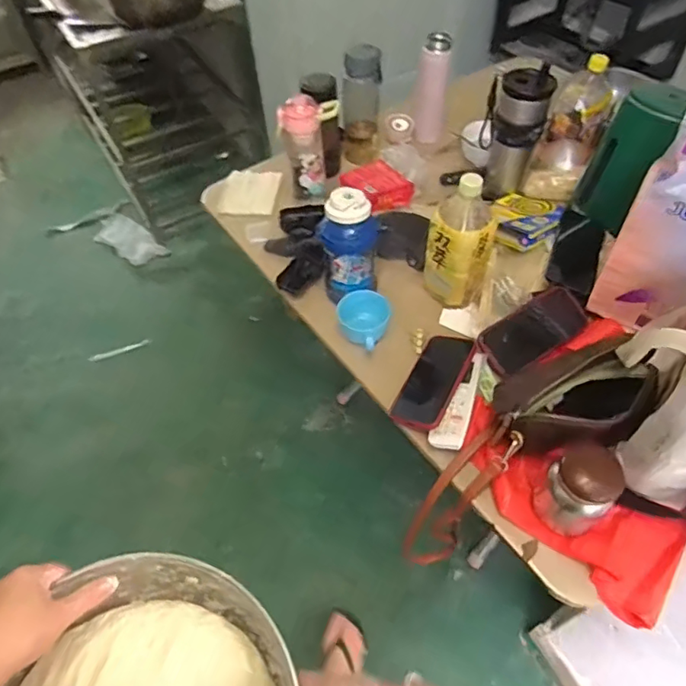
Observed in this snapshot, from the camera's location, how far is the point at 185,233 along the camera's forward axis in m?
1.878

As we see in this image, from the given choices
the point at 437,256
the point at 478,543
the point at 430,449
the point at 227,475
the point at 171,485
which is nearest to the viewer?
the point at 430,449

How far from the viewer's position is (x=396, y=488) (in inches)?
53.51

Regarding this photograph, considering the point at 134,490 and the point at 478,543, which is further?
the point at 134,490

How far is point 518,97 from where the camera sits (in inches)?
33.54

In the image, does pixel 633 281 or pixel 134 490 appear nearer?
pixel 633 281

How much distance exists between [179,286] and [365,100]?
995 mm

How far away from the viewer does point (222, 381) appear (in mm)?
1715

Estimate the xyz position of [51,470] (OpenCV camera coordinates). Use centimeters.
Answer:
(-80.9, 35.4, 147.2)

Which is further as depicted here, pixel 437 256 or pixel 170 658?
pixel 437 256

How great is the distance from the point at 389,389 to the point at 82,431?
1142 mm

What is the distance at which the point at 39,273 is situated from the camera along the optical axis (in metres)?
1.830

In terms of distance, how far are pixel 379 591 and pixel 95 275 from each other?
4.412 ft

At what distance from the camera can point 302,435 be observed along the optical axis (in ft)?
4.768

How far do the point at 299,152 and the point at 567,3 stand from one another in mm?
1519

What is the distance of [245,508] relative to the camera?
1.380 metres

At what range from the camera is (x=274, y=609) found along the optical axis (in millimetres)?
1255

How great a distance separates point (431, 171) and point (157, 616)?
931 millimetres

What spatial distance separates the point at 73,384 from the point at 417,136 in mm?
1213

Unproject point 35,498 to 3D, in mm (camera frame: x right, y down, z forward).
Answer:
(-828, 420, 1429)

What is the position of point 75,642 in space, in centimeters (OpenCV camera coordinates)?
(-25.0, 28.1, 49.7)

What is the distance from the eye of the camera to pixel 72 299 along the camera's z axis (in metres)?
1.752

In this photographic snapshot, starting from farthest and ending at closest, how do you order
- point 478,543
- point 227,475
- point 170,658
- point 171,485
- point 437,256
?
point 171,485, point 227,475, point 478,543, point 437,256, point 170,658
